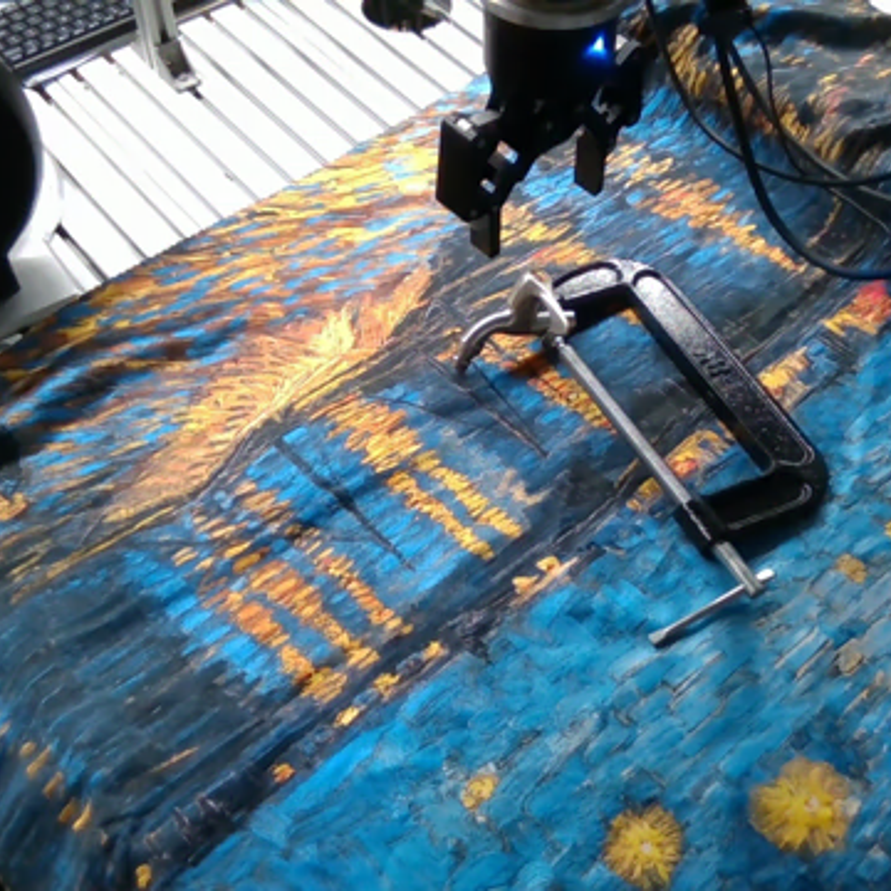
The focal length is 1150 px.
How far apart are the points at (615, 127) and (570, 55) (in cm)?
11.9
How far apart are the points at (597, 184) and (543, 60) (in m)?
0.144
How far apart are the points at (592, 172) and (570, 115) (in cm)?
6.9
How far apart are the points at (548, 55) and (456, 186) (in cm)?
9.9
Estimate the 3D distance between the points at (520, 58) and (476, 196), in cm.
8.6
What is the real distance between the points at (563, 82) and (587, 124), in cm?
6.8
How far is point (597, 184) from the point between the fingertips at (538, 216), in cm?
4.5
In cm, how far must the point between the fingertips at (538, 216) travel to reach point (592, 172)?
4.7
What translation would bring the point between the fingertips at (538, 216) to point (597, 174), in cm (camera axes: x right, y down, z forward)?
3.9, -2.7, -0.1
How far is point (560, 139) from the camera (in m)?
0.697
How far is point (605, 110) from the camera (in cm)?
73.8
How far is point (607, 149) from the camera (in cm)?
74.4
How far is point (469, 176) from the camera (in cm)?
65.9
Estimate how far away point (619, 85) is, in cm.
71.3
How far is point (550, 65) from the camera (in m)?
0.623
